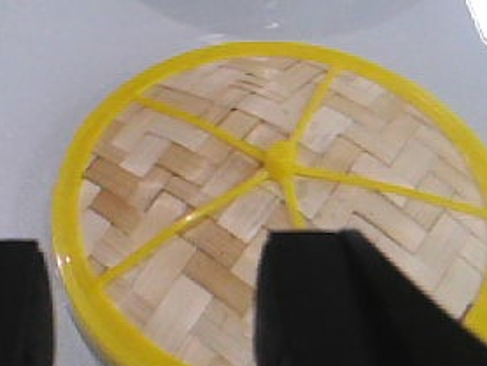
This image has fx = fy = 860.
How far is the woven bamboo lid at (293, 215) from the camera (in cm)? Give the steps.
Real size ≈ 21.9 cm
Endpoints: (76, 312), (475, 136)
Apparent size = √((475 - 76)² + (312 - 136)²) = 436 px
Distance = focal length × real size / apparent size = 860 × 21.9 / 436 = 43.2 cm
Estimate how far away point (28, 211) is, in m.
0.443
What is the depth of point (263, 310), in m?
0.104
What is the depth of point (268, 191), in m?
0.398
